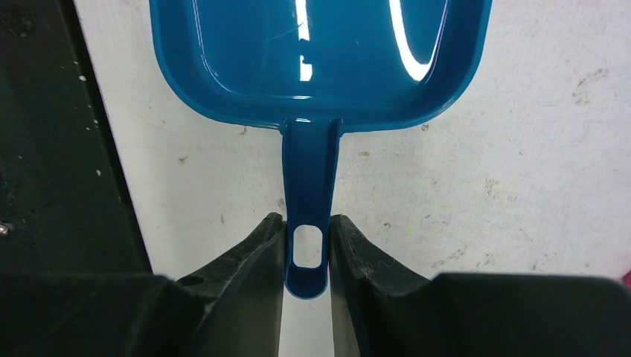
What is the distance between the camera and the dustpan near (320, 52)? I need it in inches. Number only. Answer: 5.5
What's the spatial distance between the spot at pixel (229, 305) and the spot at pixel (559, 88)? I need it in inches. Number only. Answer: 9.8
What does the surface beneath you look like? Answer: It is a whitish surface with scattered stains and scuff marks.
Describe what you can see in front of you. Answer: A shiny blue dustpan is in view, with its handle between two dark gripper fingers. Behind it is a pale, marked surface, with a dark area along the left side. A small bit of something pink or red shows at the right edge.
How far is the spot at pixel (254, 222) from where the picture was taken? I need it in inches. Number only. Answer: 9.0
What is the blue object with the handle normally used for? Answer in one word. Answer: Cleaning
